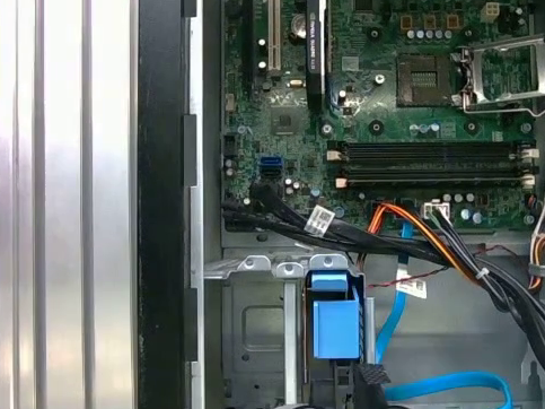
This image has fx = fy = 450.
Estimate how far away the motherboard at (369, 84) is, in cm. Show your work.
True span ~ 24.1 cm
Edge pixels: (223, 84), (537, 84)
Apparent span = 537 - 223 = 314 px
Depth = focal length * true span / apparent span = 450 * 24.1 / 314 = 34.5 cm
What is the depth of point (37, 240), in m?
0.365
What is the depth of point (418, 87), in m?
0.349
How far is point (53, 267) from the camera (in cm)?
36.4
